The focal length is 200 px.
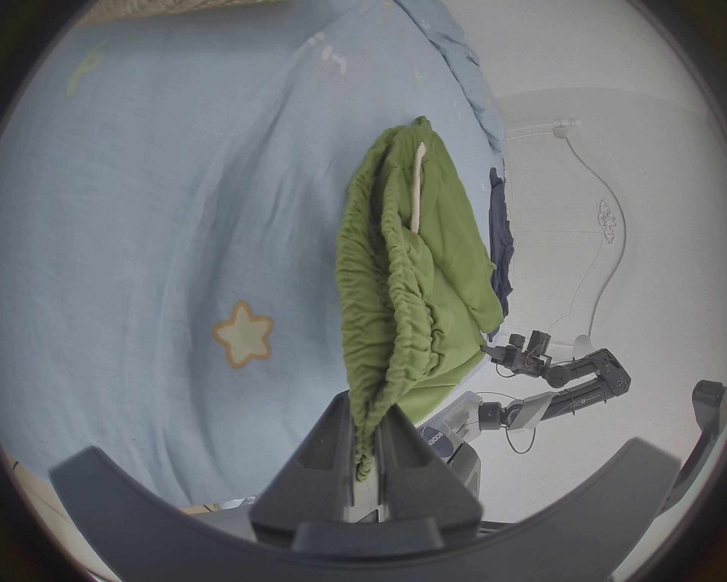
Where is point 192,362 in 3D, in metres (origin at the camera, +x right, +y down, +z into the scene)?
(-0.087, 0.036, 0.077)

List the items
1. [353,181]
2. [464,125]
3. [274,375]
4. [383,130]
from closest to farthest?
[274,375] → [353,181] → [383,130] → [464,125]

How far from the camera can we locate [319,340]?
0.137 m

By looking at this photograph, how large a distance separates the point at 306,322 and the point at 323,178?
104 mm

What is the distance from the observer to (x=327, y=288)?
5.53 inches

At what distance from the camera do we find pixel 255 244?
0.102m

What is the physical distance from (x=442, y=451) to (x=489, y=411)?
308 mm

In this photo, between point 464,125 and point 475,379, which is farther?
point 475,379

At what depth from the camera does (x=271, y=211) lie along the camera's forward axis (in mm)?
107

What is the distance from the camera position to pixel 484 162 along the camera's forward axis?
20.41 inches

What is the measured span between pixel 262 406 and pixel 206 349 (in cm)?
5.2

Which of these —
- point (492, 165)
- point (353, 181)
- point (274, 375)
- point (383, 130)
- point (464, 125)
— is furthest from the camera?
point (492, 165)

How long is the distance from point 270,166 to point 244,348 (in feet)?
0.360

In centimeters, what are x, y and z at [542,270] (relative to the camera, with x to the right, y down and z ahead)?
(85.4, -10.1, 73.0)

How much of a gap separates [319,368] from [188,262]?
108 mm

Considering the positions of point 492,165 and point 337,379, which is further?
point 492,165

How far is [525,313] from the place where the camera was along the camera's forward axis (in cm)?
76.4

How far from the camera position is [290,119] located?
104 mm

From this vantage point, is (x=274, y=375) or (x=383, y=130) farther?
(x=383, y=130)

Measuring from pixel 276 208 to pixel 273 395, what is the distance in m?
0.118

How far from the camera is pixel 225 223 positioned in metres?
0.088

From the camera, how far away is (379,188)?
0.450ft

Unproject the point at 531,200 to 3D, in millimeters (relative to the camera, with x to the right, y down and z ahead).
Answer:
(894, -484, 784)
